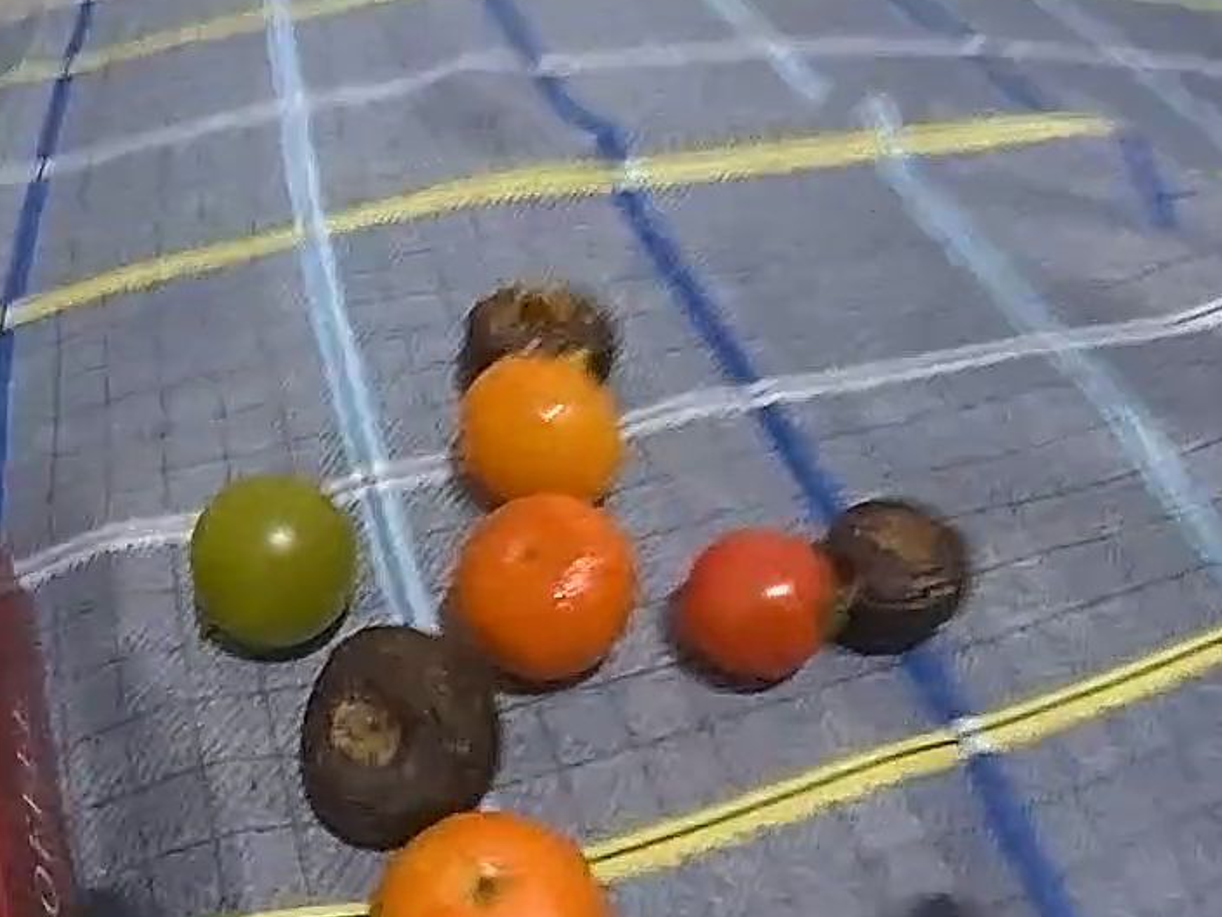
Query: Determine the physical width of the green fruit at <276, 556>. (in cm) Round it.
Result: 3cm.
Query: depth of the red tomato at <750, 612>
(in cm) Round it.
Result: 21cm.
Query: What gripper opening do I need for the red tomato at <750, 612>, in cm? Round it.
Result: 3cm.
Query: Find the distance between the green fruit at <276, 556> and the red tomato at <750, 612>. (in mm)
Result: 96mm.
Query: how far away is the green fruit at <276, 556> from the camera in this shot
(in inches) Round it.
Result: 8in.
